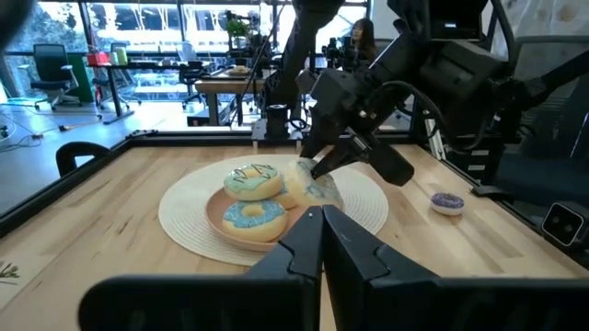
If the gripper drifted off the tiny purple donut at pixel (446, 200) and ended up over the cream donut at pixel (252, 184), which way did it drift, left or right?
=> left
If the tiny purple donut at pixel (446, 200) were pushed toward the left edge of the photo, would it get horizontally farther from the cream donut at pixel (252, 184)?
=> no
